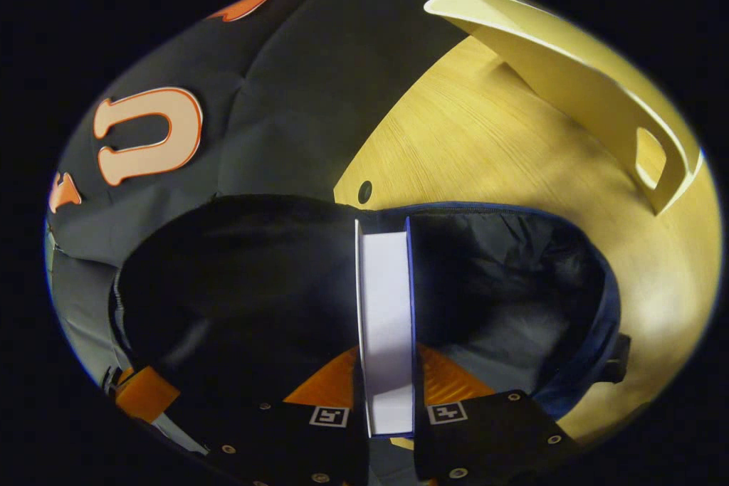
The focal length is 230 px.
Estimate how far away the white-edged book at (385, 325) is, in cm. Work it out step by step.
Physical span ≈ 3.6 cm
Opposite edges: (357, 328), (415, 323)
Apparent span = sqrt((415 - 357)^2 + (328 - 323)^2) = 58 px
Distance from the camera = focal length * physical span / apparent span = 230 * 3.6 / 58 = 14.3 cm
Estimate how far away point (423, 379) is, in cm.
9.3
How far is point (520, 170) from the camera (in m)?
0.208
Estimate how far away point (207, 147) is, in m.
0.322
